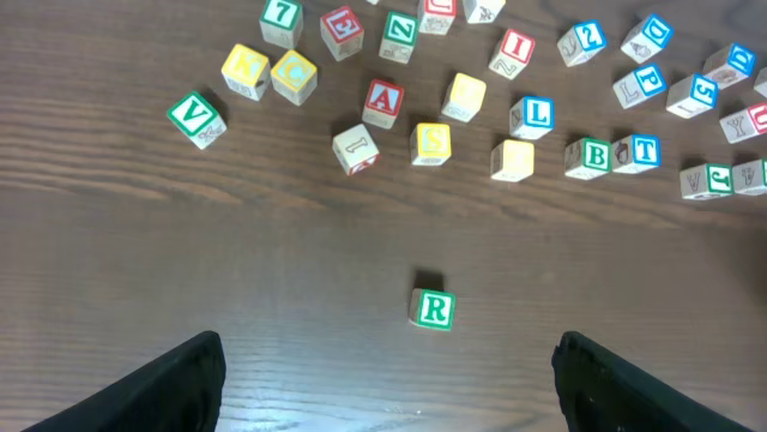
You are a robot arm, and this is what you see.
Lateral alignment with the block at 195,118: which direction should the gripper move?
left
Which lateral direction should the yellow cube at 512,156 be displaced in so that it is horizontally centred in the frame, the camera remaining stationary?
left
